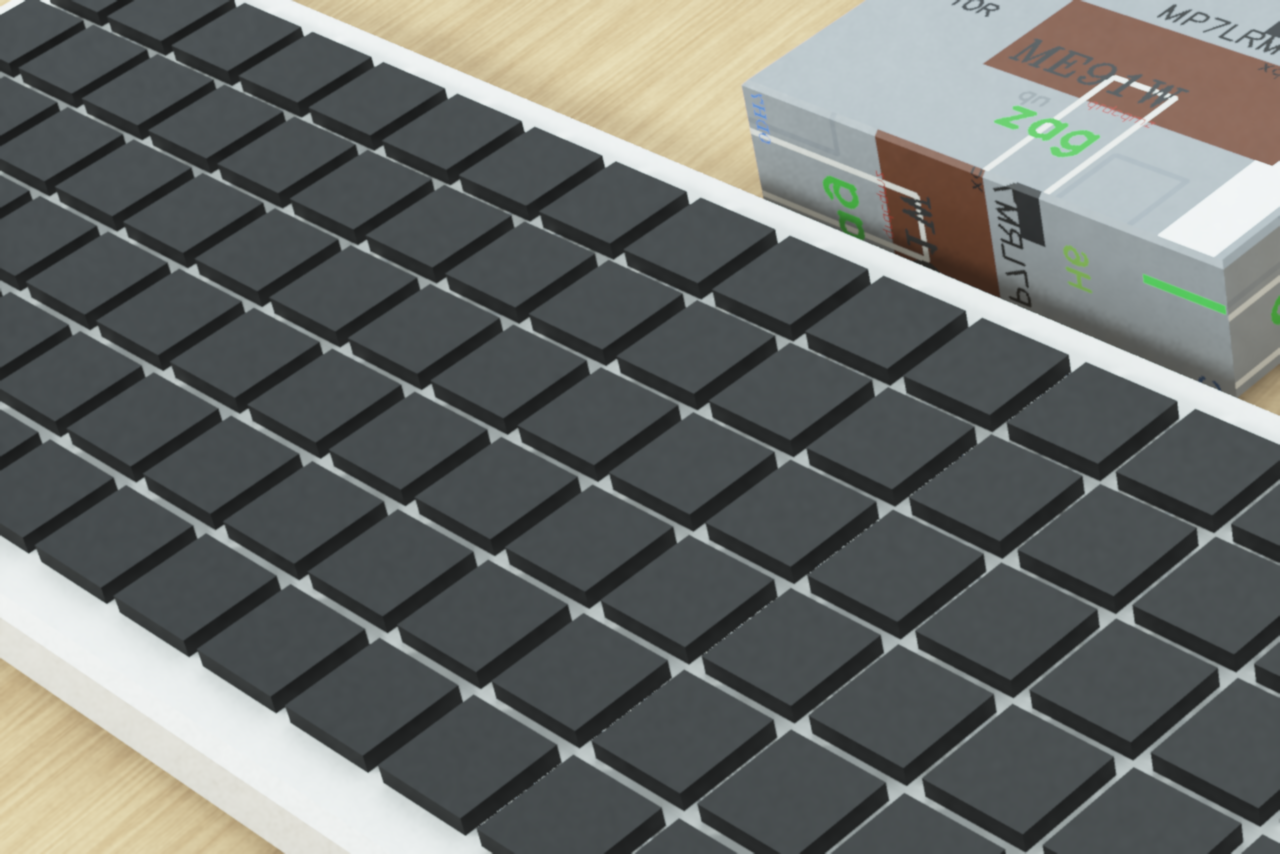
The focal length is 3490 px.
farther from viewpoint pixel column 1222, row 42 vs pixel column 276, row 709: pixel column 1222, row 42
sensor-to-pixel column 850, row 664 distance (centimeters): 43
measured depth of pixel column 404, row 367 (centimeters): 50
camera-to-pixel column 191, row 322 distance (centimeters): 52
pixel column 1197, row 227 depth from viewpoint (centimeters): 48
